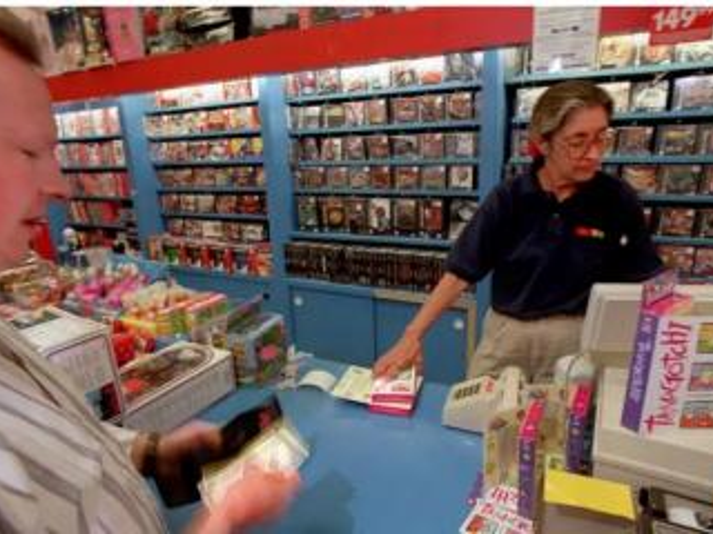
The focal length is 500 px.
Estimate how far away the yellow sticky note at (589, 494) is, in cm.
74.2
